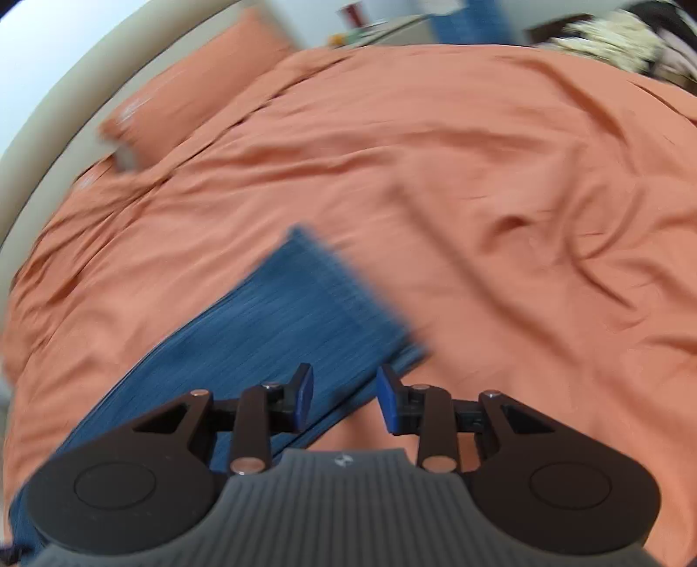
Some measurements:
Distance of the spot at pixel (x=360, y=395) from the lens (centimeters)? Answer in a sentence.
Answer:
From where the picture was taken, the spot at pixel (x=360, y=395) is about 20.0 cm away.
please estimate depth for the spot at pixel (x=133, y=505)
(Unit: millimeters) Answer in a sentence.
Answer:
From the lens, the spot at pixel (x=133, y=505) is about 39 mm away.
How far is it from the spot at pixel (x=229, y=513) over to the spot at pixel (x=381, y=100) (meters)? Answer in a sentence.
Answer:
Between the spot at pixel (x=229, y=513) and the spot at pixel (x=381, y=100), the distance is 0.470 m.
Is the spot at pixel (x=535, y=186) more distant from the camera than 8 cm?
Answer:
yes
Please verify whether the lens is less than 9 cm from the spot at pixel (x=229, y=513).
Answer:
yes
